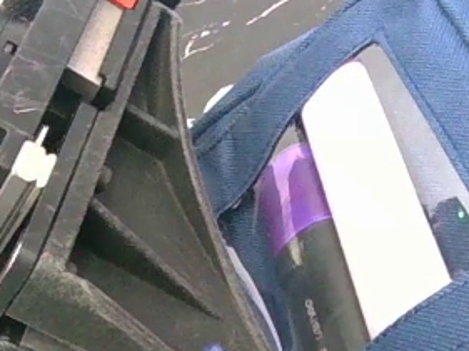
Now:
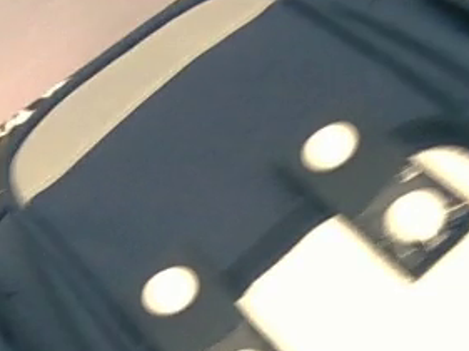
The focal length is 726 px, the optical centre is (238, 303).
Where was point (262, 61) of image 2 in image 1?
out of view
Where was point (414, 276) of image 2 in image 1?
out of view
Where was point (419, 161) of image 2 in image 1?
out of view
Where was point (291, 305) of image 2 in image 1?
out of view
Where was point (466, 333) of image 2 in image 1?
out of view
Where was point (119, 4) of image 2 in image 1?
out of view
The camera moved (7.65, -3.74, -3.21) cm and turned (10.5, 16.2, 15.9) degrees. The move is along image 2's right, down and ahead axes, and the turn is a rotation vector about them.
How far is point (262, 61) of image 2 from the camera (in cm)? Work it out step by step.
Same point in image 1: out of view, so can't triangulate
Depth ≈ 23.5 cm
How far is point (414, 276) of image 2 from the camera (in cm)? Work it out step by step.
Same point in image 1: out of view, so can't triangulate
Depth ≈ 17.8 cm
